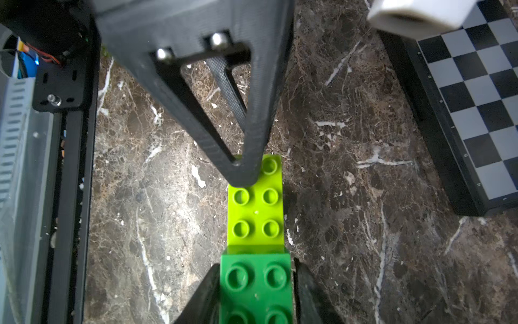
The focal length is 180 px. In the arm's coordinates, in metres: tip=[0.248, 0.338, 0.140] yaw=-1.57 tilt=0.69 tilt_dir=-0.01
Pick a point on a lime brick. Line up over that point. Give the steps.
Lime brick: pixel (256, 220)
Where the gripper would land: (257, 270)
Gap right in the picture: about -0.001 m
Gap up in the picture: about 0.024 m
Picture right, in the arm's axes = (cos(yaw), sin(yaw)) = (cos(-1.57), sin(-1.57)) = (0.001, -1.000)
Picture up, in the arm's axes = (-sin(yaw), cos(yaw)) = (1.000, 0.001)
Move = gap right * picture right + gap up * picture up = -0.001 * (0.001, -1.000) + 0.024 * (1.000, 0.001) = (0.024, 0.001) m
New position = tip + move = (0.248, 0.338) + (0.024, 0.001) = (0.272, 0.339) m
Length of the move = sqrt(0.024^2 + 0.001^2) = 0.024 m
Already lined up (within 0.02 m)? 0.024 >= 0.02, so no
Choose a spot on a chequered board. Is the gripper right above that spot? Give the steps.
Chequered board: pixel (472, 55)
Where the gripper would land: (257, 270)
Gap right in the picture: about 0.264 m
Gap up in the picture: about 0.204 m
Picture right, in the arm's axes = (cos(yaw), sin(yaw)) = (cos(-1.57), sin(-1.57)) = (0.001, -1.000)
Picture up, in the arm's axes = (-sin(yaw), cos(yaw)) = (1.000, 0.001)
Move = gap right * picture right + gap up * picture up = 0.264 * (0.001, -1.000) + 0.204 * (1.000, 0.001) = (0.204, -0.264) m
New position = tip + move = (0.248, 0.338) + (0.204, -0.264) = (0.452, 0.074) m
Length of the move = sqrt(0.204^2 + (-0.264)^2) = 0.334 m
Lined up (within 0.02 m)? 0.334 >= 0.02, so no
